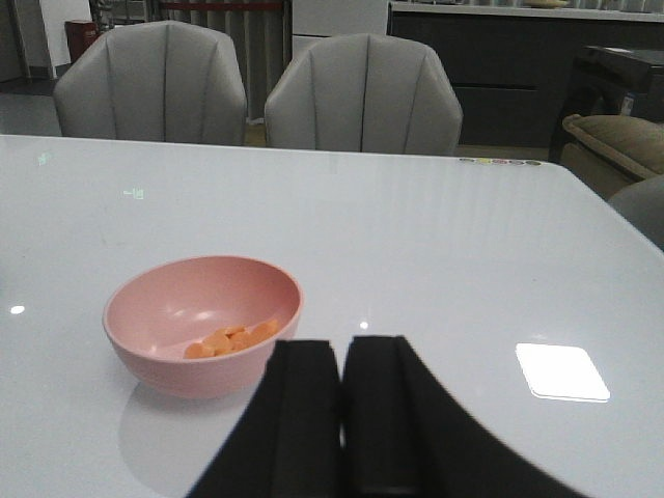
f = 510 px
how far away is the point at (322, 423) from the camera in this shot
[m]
0.082 m
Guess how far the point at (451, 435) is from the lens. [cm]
7.8 cm
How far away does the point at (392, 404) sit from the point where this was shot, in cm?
8.6 cm
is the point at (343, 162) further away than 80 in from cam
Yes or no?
No
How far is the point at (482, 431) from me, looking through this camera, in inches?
3.1 in
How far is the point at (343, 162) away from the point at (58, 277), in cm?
49.3 cm
